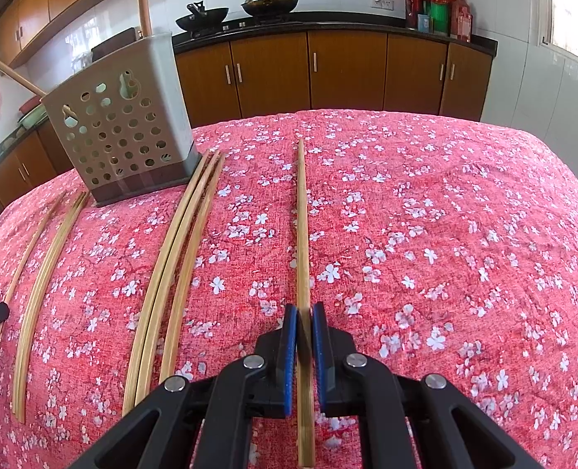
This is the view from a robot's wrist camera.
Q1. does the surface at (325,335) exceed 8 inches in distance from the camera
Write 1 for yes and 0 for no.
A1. 0

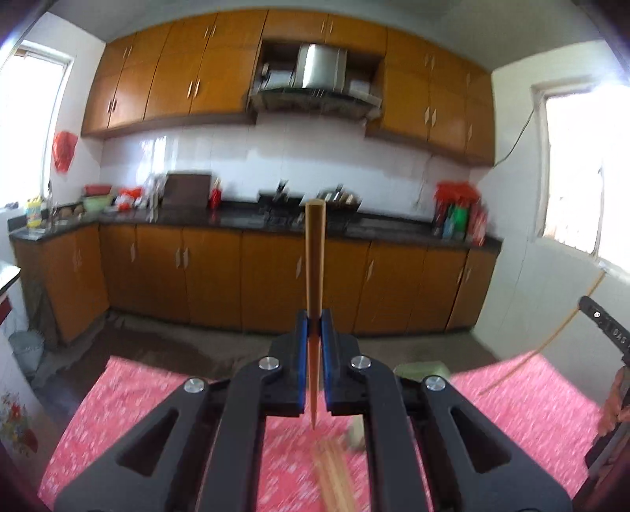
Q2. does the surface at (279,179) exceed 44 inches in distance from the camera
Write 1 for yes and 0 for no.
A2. 1

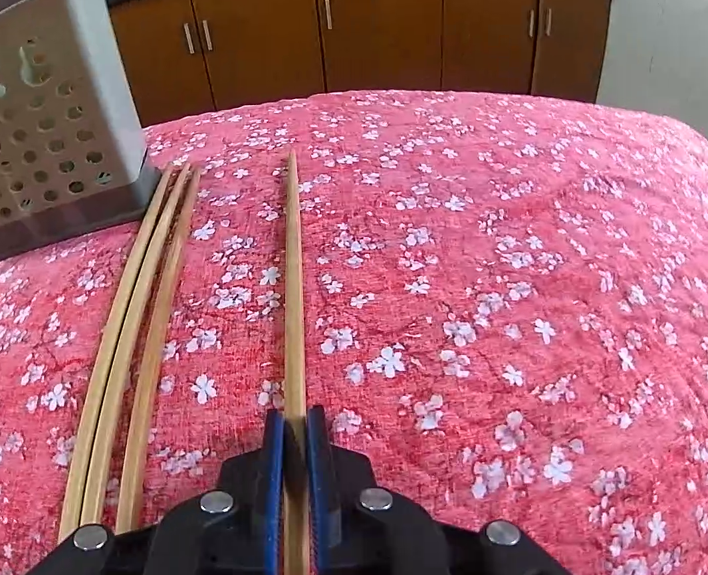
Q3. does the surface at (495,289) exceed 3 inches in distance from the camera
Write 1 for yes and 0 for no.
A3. 1

